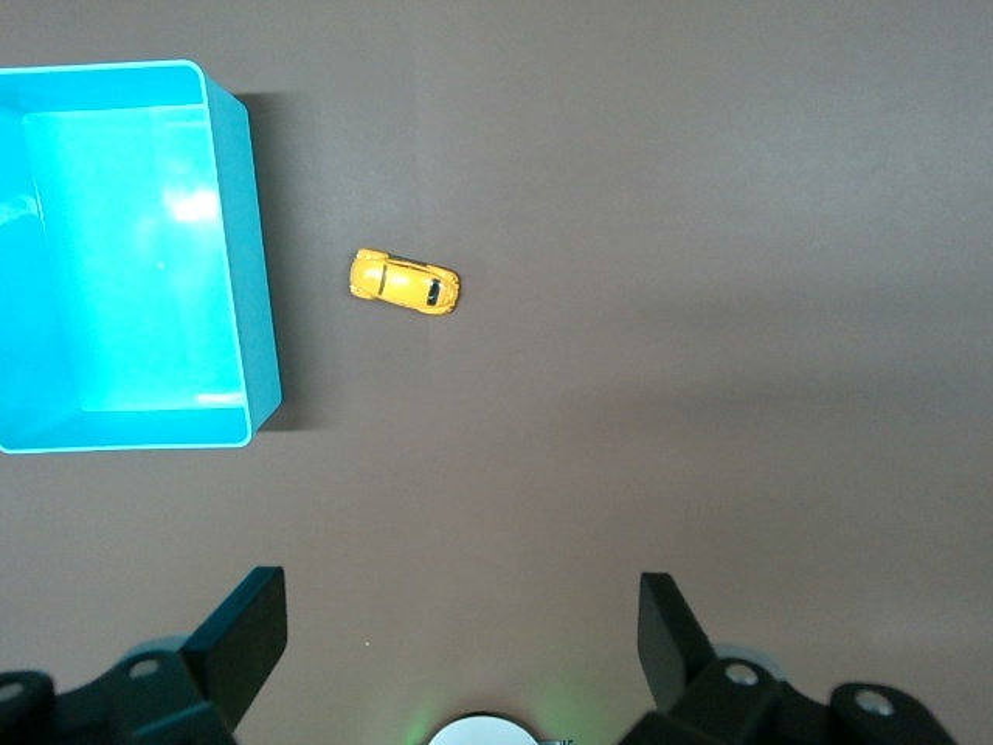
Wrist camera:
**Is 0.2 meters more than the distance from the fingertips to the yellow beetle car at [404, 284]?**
Nope

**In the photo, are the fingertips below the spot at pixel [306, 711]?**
Nope

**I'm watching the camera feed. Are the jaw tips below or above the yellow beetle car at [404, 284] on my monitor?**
Below

